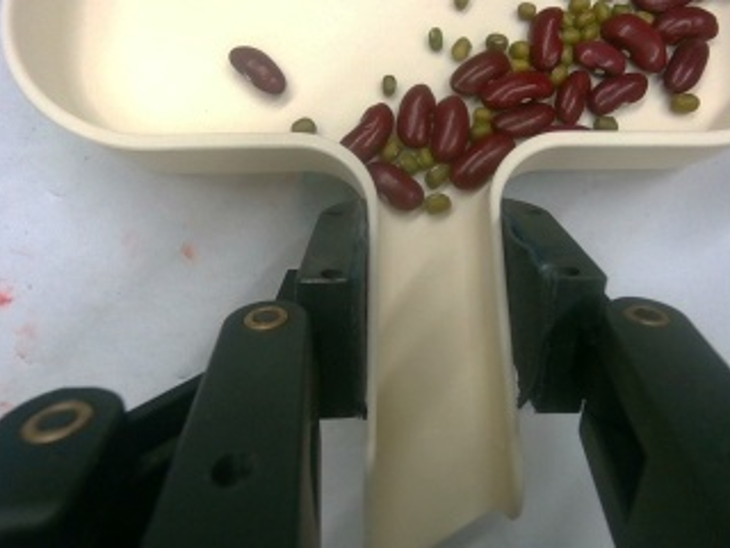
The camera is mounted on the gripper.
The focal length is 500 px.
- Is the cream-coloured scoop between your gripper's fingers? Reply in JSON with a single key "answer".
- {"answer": "yes"}
- I'd like to know the distance between the beans at x=514, y=92 and pixel x=503, y=53. [m]
- About 0.011 metres
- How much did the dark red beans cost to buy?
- I can't tell what the beans cost from the photo.
- What distance is the beans at x=514, y=92 from the camera at? [m]
- About 0.103 metres
- Looking at this photo, is pixel x=487, y=85 farther from the camera than pixel x=274, y=343? Yes or no?
- Yes
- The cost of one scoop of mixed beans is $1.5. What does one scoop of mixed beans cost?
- One scoop of mixed beans costs $1.5.
- What distance separates pixel x=493, y=110 from the camera? [m]
- About 0.105 metres
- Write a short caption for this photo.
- Gripper holding a cream scoop of mixed beans
